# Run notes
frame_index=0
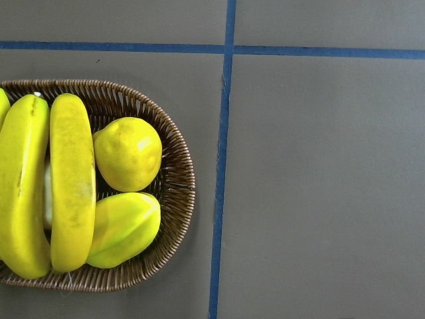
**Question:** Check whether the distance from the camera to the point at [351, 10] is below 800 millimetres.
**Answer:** Yes

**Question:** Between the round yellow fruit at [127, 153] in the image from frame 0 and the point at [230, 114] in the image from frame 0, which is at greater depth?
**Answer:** The point at [230, 114] in the image from frame 0

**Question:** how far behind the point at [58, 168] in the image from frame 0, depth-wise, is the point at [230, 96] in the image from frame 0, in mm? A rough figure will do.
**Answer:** Approx. 84 millimetres

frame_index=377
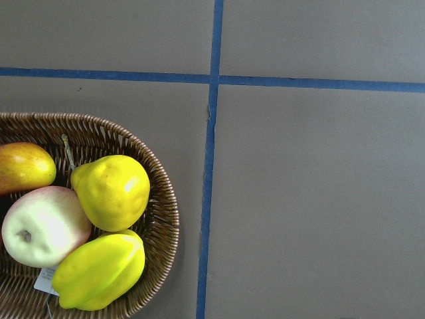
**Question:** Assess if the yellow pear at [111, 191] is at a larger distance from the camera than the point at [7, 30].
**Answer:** No

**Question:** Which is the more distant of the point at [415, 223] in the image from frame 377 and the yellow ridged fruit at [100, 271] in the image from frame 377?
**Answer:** The point at [415, 223] in the image from frame 377

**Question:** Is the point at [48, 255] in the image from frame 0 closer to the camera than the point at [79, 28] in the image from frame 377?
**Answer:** Yes

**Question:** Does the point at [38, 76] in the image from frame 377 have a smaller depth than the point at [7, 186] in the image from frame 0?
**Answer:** No

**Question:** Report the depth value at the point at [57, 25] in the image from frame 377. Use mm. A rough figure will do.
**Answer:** Approx. 361 millimetres

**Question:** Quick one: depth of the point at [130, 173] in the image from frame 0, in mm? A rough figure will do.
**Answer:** Approx. 296 millimetres

